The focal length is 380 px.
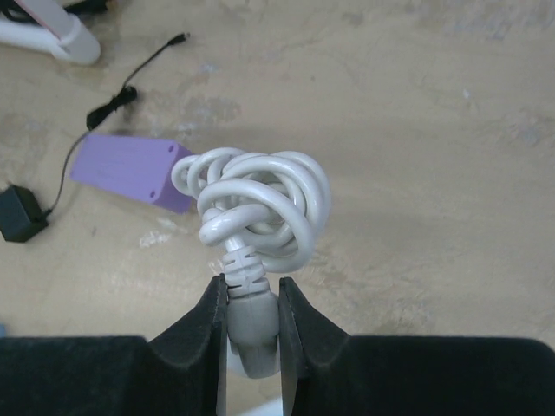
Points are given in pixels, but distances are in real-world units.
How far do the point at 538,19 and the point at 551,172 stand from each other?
6.01 inches

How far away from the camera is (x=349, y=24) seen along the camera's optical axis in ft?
1.283

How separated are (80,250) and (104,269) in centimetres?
3.4

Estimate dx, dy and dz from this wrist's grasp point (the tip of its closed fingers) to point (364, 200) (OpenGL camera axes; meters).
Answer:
(0.088, 0.035, -0.205)

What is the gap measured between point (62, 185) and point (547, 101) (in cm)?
48.2

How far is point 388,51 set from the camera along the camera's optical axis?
14.97 inches

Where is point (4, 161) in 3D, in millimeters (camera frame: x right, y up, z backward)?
(-302, 51, -400)

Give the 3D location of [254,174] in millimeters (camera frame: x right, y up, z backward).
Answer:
(-9, 13, -149)

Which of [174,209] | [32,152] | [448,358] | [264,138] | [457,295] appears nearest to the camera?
[448,358]

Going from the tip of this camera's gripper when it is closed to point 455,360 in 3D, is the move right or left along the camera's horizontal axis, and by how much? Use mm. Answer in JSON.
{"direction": "right", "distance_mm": 24}

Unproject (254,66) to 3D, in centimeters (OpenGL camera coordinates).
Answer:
(-2.4, 14.7, -39.2)

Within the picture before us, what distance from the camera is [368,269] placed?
0.339m

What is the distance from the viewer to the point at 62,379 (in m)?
0.031

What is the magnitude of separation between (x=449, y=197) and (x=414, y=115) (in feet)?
0.276

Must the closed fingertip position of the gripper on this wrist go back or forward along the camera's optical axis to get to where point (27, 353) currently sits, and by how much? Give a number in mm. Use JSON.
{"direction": "back", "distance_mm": 115}

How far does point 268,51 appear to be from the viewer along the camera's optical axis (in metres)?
0.394

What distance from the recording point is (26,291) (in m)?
0.368

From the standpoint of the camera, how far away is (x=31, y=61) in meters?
0.423

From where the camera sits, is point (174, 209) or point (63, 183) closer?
point (174, 209)

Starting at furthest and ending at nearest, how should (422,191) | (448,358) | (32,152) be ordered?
(32,152) > (422,191) > (448,358)

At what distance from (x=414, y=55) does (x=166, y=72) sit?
25.6cm

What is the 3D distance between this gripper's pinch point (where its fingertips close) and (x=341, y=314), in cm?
20.8

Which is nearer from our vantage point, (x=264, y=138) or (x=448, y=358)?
(x=448, y=358)

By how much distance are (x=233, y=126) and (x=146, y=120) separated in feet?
0.315

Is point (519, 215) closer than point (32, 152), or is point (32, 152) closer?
point (519, 215)

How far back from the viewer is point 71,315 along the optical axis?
1.175ft

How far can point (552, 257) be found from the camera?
0.326 metres
